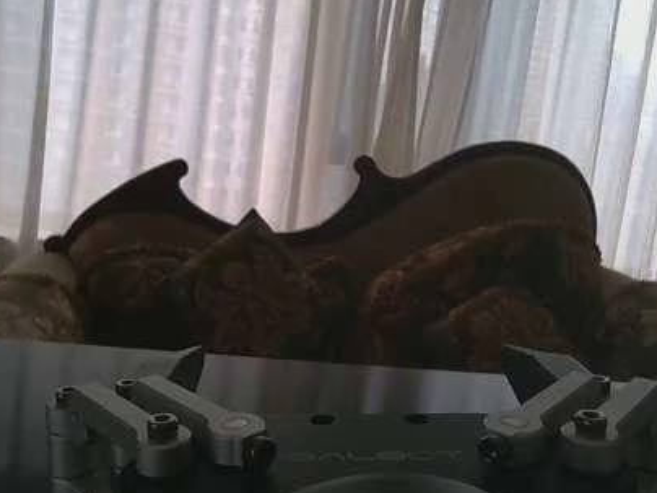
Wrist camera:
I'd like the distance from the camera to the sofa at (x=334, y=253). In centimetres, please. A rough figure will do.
193 centimetres
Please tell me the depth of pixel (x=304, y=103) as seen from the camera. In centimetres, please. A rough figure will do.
248 centimetres
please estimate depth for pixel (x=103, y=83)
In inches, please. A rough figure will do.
92 inches
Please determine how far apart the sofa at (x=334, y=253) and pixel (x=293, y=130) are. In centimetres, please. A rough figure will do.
75 centimetres
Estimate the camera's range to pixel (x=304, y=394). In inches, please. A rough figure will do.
25 inches
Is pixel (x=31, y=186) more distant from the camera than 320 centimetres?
no
